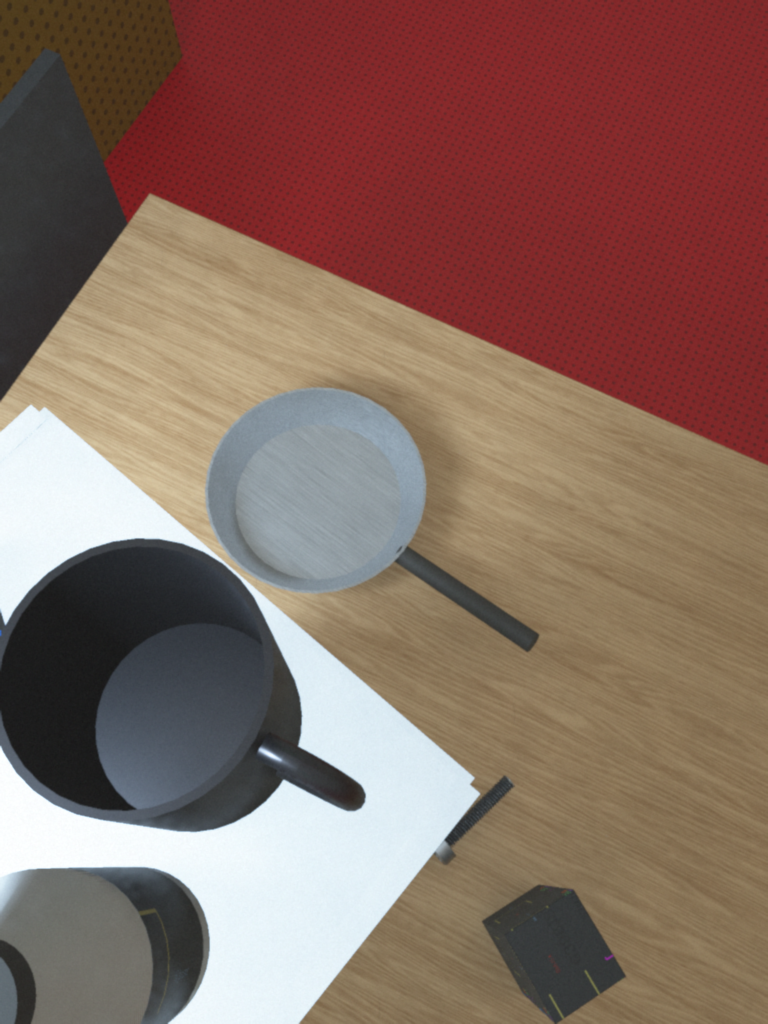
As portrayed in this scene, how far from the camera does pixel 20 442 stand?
45.6 centimetres

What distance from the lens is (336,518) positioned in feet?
3.539

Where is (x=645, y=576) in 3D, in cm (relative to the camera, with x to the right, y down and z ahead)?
(28.7, 7.1, 106.0)

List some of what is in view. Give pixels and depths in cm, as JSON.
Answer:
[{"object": "bolt", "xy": [472, 819], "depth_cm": 95.3}, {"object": "box", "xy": [553, 950], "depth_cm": 75.9}]

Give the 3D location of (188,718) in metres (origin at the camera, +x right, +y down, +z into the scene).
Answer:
(-0.083, 0.087, 0.409)

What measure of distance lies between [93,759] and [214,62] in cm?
209.7

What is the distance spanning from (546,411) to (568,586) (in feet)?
0.695

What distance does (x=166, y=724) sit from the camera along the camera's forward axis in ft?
1.337

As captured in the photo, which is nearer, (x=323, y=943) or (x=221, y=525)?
(x=323, y=943)

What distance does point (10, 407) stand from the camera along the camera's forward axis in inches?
44.48

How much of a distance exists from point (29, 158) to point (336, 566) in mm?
587

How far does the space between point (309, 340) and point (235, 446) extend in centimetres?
17.2

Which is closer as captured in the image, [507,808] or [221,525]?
[507,808]

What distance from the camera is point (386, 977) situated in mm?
924

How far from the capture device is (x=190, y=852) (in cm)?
39.4

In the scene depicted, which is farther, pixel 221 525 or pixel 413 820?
pixel 221 525

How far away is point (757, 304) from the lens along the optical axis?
1944 millimetres

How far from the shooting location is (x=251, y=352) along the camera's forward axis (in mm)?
1155
